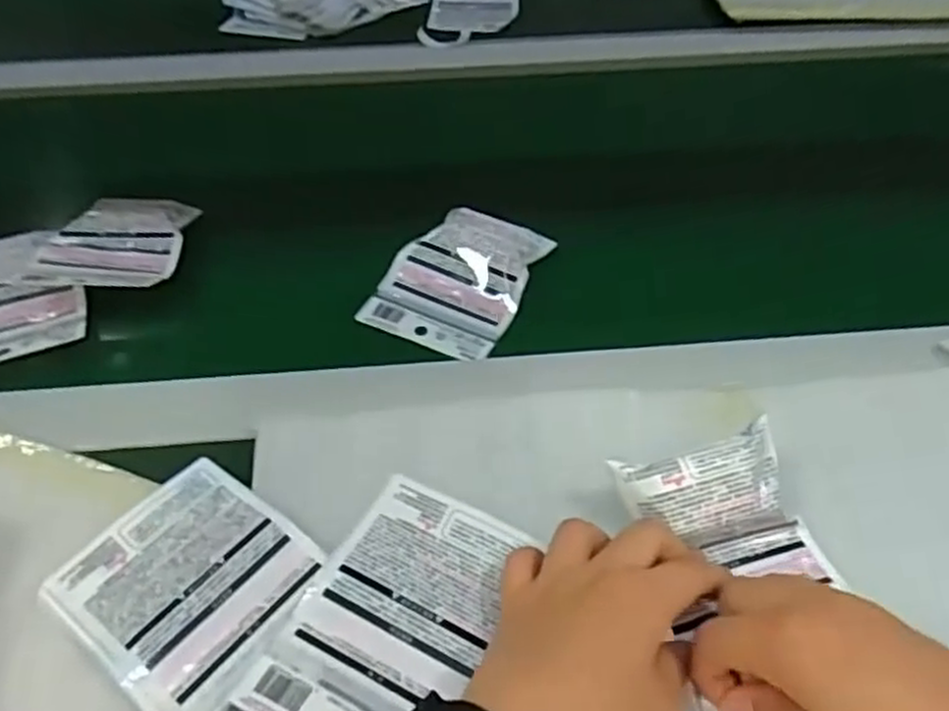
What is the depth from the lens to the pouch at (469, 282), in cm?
54.1
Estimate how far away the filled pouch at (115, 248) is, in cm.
56.2
